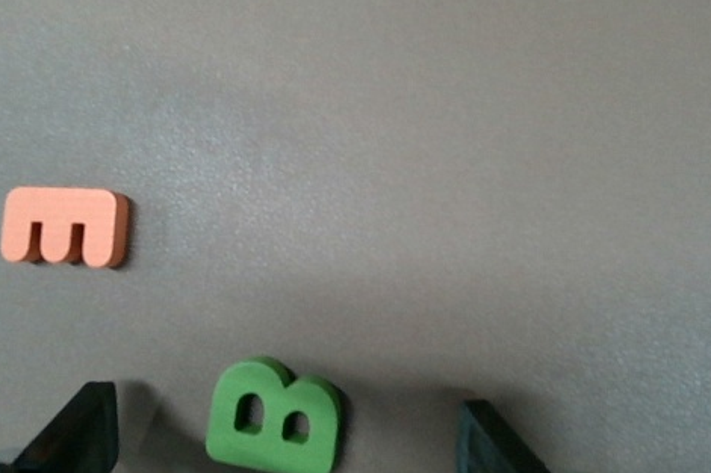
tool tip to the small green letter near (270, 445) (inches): 1.0
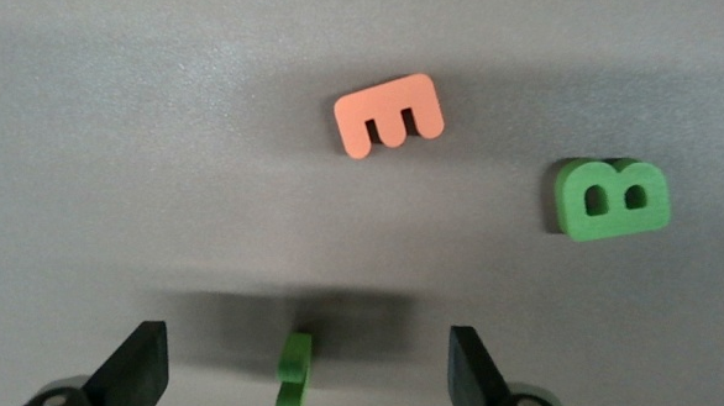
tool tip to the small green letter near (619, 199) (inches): 4.4
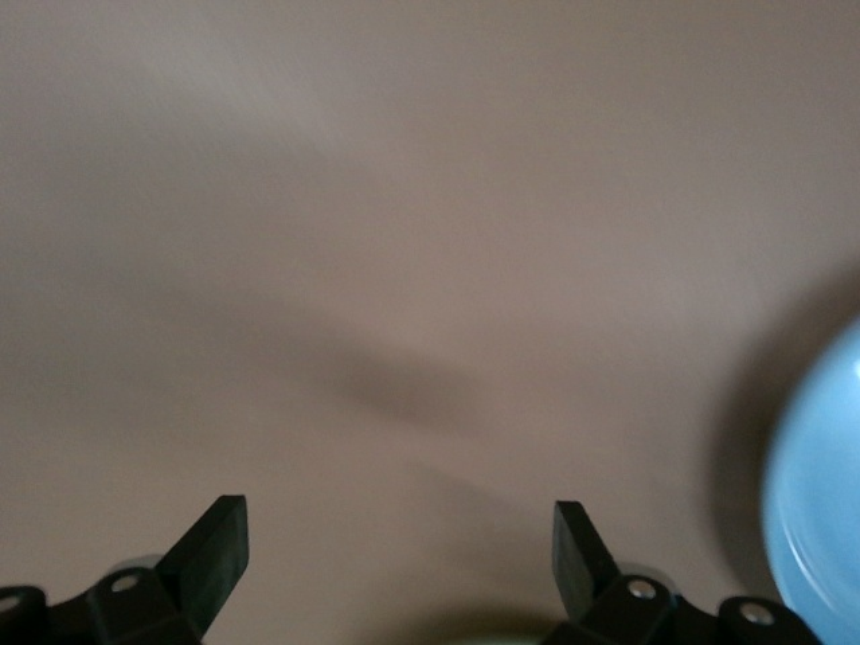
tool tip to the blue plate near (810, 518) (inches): 7.1
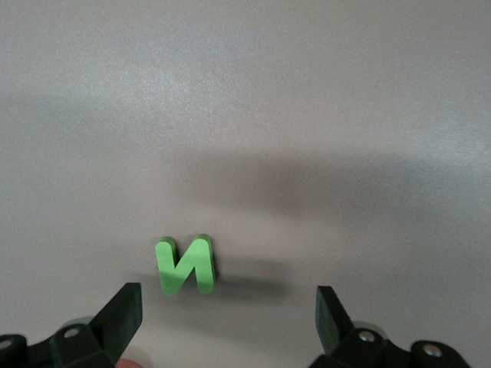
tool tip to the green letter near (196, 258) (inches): 1.1
